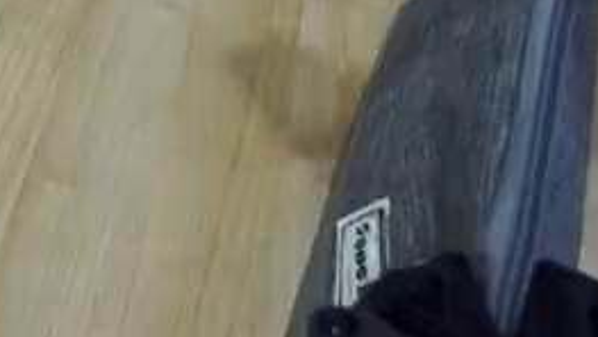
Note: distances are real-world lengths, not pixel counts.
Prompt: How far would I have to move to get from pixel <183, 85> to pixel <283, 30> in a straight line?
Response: 5.5 centimetres

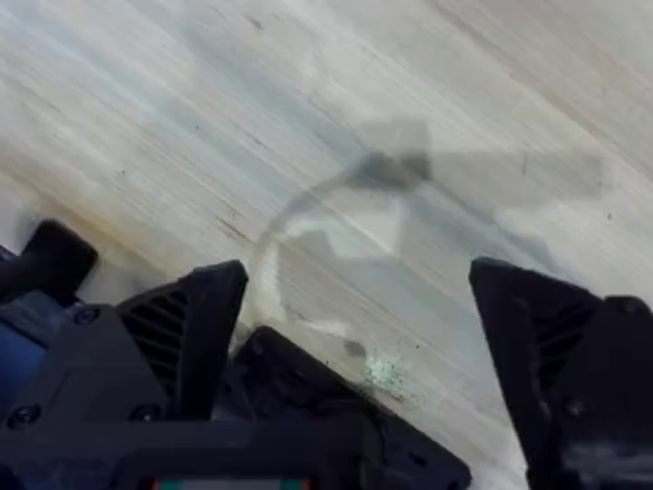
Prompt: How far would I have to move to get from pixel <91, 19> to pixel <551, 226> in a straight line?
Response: 34.1 centimetres

